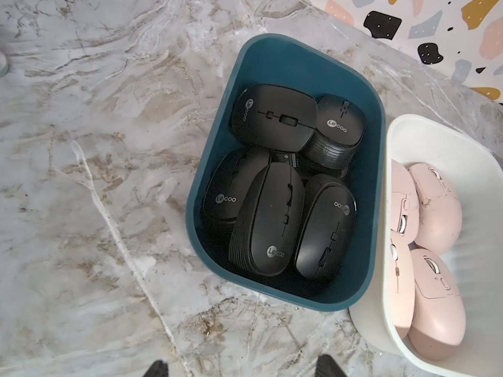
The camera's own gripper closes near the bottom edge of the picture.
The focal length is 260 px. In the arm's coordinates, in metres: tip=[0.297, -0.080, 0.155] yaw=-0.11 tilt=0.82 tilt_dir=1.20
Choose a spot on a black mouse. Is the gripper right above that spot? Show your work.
Black mouse: at (263, 239)
Where the gripper would land: (194, 340)
Offset right in the image: about 0.041 m
Offset up in the image: about 0.071 m
Image right, in the arm's axes = (cos(yaw), sin(yaw)) = (cos(-0.11), sin(-0.11)) = (0.994, -0.110)
Image up, in the arm's axes = (-sin(yaw), cos(yaw)) = (0.110, 0.994)
Move = offset right * image right + offset up * image up = 0.041 * (0.994, -0.110) + 0.071 * (0.110, 0.994) = (0.049, 0.066) m
Target = tip + move = (0.297, -0.080) + (0.049, 0.066) = (0.346, -0.014) m
Distance to move = sqrt(0.049^2 + 0.066^2) = 0.082 m
Lined up (within 0.02 m)? 0.082 >= 0.02, so no
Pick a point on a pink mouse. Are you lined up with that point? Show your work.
Pink mouse: at (438, 321)
Where the gripper would land: (194, 340)
Offset right in the image: about 0.239 m
Offset up in the image: about 0.012 m
Image right, in the arm's axes = (cos(yaw), sin(yaw)) = (cos(-0.11), sin(-0.11)) = (0.994, -0.110)
Image up, in the arm's axes = (-sin(yaw), cos(yaw)) = (0.110, 0.994)
Move = offset right * image right + offset up * image up = 0.239 * (0.994, -0.110) + 0.012 * (0.110, 0.994) = (0.239, -0.014) m
Target = tip + move = (0.297, -0.080) + (0.239, -0.014) = (0.536, -0.094) m
Distance to move = sqrt(0.239^2 + (-0.014)^2) = 0.239 m
Lined up (within 0.02 m)? 0.239 >= 0.02, so no
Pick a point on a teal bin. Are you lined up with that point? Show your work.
Teal bin: at (276, 60)
Where the gripper would land: (194, 340)
Offset right in the image: about 0.069 m
Offset up in the image: about 0.264 m
Image right, in the arm's axes = (cos(yaw), sin(yaw)) = (cos(-0.11), sin(-0.11)) = (0.994, -0.110)
Image up, in the arm's axes = (-sin(yaw), cos(yaw)) = (0.110, 0.994)
Move = offset right * image right + offset up * image up = 0.069 * (0.994, -0.110) + 0.264 * (0.110, 0.994) = (0.098, 0.255) m
Target = tip + move = (0.297, -0.080) + (0.098, 0.255) = (0.395, 0.175) m
Distance to move = sqrt(0.098^2 + 0.255^2) = 0.273 m
Lined up (within 0.02 m)? 0.273 >= 0.02, so no
